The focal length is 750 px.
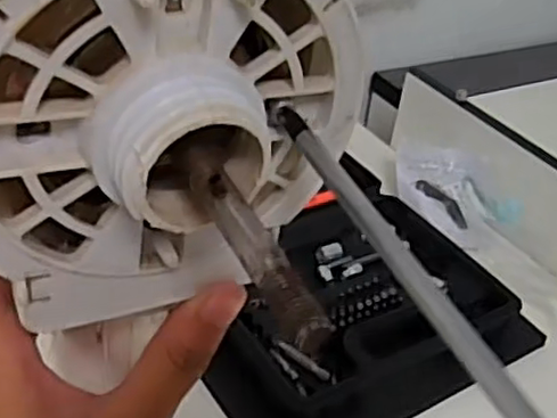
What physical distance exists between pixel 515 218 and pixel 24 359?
0.477 meters

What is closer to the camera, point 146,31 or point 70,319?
point 146,31

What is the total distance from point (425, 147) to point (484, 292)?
194 mm

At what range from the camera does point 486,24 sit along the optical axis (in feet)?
3.556

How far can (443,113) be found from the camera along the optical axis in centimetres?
70.2

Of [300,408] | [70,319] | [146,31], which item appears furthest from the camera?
[300,408]

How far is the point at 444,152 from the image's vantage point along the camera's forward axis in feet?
2.308

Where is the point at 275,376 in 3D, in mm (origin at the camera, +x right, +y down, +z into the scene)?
(0, 103, 474)

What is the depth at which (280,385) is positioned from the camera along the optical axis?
18.59 inches

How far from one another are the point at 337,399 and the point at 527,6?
31.43 inches

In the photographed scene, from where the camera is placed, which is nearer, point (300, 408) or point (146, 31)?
point (146, 31)

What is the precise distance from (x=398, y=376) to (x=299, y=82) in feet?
1.145

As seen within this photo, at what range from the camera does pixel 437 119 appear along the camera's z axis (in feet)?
2.318

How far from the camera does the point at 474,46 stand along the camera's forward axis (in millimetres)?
1092

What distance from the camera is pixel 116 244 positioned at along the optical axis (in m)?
0.197

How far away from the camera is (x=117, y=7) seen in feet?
0.511

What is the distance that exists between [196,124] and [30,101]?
0.035m

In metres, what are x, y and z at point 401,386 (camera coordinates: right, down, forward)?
(0.083, 0.117, 0.499)

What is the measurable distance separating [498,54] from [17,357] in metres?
1.001

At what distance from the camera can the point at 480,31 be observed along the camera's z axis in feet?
3.564

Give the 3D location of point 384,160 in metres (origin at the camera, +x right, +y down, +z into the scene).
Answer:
(0.108, -0.050, 0.748)

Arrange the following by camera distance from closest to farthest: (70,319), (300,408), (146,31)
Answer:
1. (146,31)
2. (70,319)
3. (300,408)
